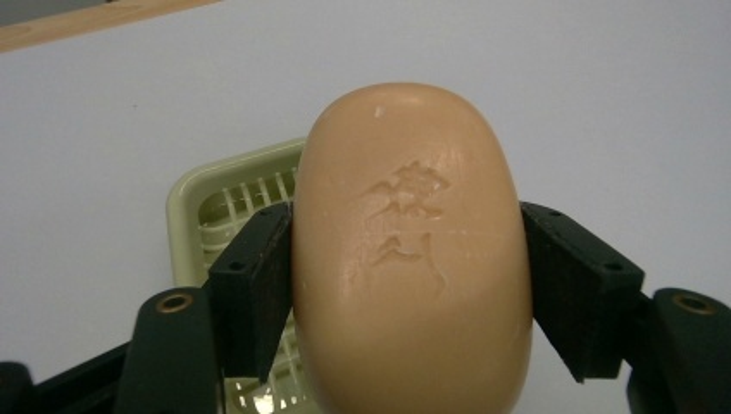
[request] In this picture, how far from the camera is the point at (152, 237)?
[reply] Approximately 19.3 cm
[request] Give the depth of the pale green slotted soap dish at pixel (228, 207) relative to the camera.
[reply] Approximately 18.3 cm
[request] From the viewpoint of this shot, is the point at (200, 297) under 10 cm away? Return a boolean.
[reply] True
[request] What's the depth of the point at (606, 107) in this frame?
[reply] Approximately 23.8 cm
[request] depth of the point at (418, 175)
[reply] Approximately 7.9 cm
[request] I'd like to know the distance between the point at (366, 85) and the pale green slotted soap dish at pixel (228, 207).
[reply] Approximately 12.3 cm
